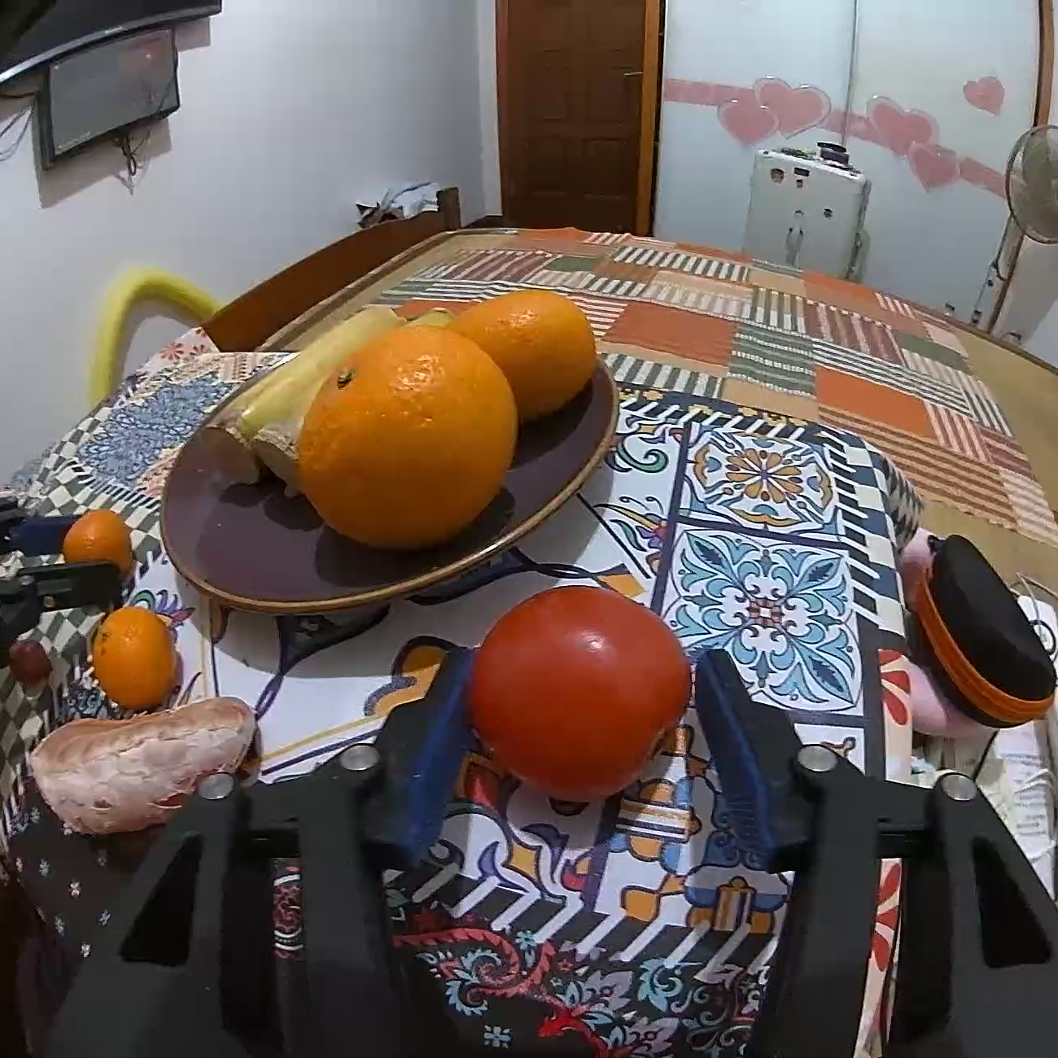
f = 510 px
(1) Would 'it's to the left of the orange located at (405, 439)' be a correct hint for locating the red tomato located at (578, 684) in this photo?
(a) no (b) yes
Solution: a
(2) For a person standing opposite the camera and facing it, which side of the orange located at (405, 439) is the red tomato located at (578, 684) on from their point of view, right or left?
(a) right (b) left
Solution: b
